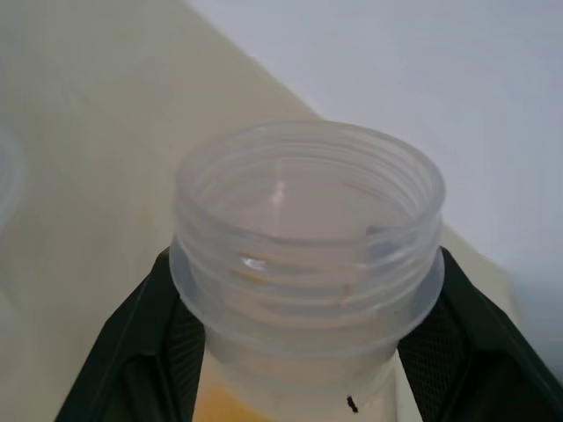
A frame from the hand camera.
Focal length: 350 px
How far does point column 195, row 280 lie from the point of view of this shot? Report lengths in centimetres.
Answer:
around 6.9 centimetres
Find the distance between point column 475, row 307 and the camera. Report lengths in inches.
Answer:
around 2.5 inches
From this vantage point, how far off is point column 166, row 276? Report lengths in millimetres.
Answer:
around 68 millimetres
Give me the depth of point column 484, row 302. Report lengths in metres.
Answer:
around 0.066 metres
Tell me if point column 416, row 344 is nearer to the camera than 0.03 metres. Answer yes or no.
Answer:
no
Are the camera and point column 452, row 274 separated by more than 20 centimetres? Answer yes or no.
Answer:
no
